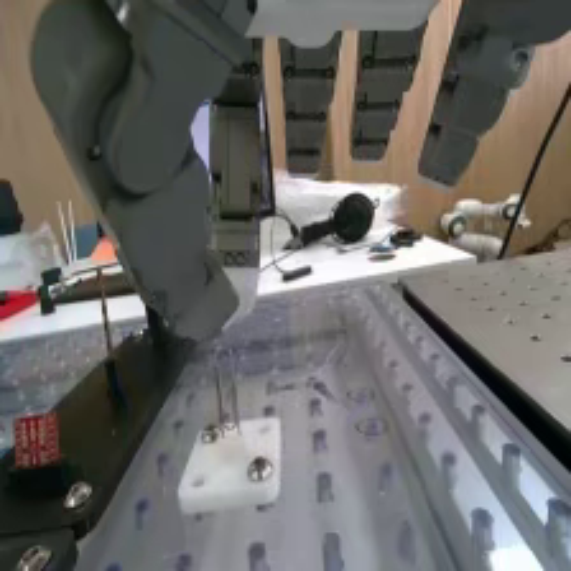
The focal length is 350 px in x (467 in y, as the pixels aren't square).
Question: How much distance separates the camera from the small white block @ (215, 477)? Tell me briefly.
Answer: The small white block @ (215, 477) sits 14.1 cm from the camera.

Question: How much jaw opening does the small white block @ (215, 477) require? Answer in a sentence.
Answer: The estimated width of the small white block @ (215, 477) is 4.0 cm.

